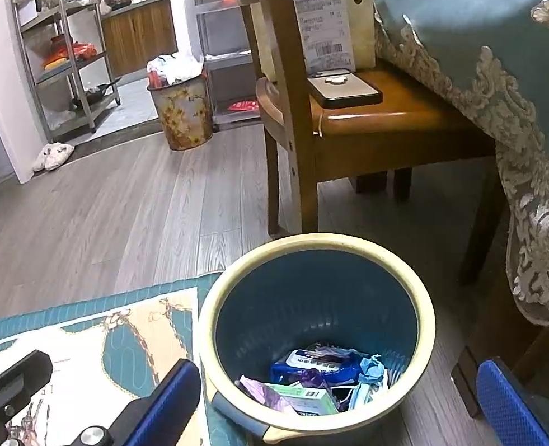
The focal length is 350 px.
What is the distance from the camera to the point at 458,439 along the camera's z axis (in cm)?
41.8

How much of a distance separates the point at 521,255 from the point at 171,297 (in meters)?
0.431

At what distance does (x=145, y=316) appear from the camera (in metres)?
0.431

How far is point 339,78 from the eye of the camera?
0.475 meters

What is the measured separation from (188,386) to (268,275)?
1.192 feet

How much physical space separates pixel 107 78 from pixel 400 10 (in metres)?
3.229

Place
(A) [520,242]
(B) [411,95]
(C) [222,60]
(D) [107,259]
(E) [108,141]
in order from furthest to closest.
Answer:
1. (E) [108,141]
2. (C) [222,60]
3. (D) [107,259]
4. (B) [411,95]
5. (A) [520,242]

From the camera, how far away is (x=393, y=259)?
401 millimetres

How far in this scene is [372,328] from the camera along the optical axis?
19.06 inches

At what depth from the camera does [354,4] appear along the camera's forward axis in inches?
17.91

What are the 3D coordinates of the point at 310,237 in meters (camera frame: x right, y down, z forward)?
(0.047, 0.019, 0.455)

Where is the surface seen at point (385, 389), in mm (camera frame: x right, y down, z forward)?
(164, 252, 460)

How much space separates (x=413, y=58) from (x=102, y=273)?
89.7 cm

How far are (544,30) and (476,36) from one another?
9.0cm

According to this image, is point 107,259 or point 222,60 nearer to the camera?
point 107,259

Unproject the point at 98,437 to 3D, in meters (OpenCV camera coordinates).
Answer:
(-0.047, 0.049, 0.065)

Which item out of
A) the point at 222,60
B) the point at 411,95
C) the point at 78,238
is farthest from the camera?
the point at 222,60

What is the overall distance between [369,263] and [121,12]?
3443 millimetres

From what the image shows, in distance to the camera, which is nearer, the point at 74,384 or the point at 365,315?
the point at 74,384

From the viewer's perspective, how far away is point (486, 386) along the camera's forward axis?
85 mm

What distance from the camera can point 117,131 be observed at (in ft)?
6.074

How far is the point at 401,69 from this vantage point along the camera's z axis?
52.8 centimetres

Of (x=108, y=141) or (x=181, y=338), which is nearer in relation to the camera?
(x=181, y=338)
